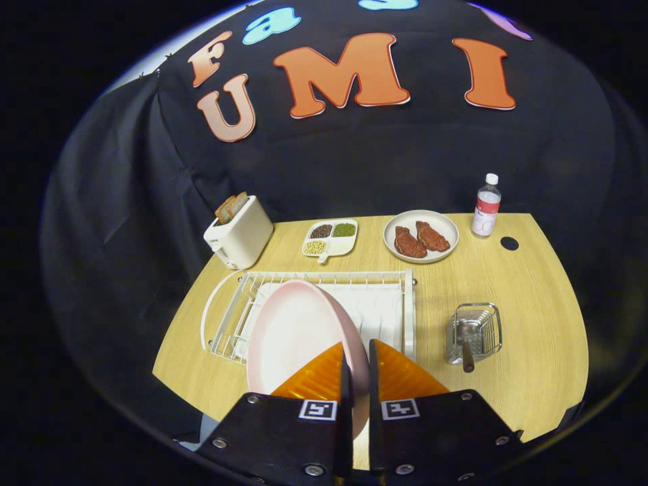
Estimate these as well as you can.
> Is the pink plate at 298,337 nearer than 50 centimetres to the camera or not?
Yes
> Tell me the distance from the viewpoint to the bottle at 487,206. (in centimetres) Use a full sentence.
The z-distance from the camera to the bottle at 487,206 is 40.4 centimetres.
> distance camera the toaster at 238,233
(in centimetres) Use a full sentence.
The toaster at 238,233 has a depth from the camera of 56.3 centimetres.
> Verify: the surface at 338,266 has smaller depth from the camera than the white dish rack at 385,297.
No
> Camera distance of the surface at 436,254, in centimetres? Use a full sentence.
From where the picture was taken, the surface at 436,254 is about 46.3 centimetres away.
> Tell me the distance between the camera and the surface at 319,411. (in centimetres) Use a full sentence.
The camera sees the surface at 319,411 at a depth of 5.9 centimetres.
> How far does the surface at 225,268 lie from the point of view of this shot, in centimetres? Use a full sentence.
The distance between the lens and the surface at 225,268 is 64.4 centimetres.
